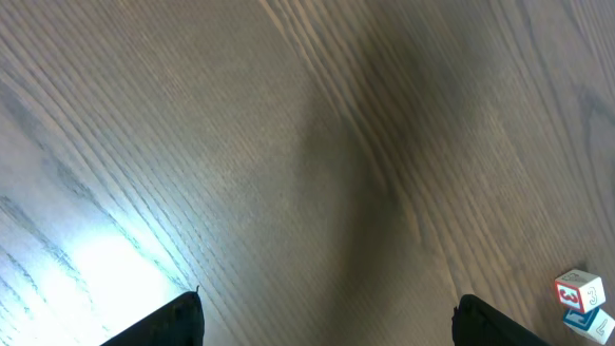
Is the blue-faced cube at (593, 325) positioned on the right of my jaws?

yes

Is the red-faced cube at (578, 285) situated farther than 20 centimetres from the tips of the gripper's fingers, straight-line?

yes

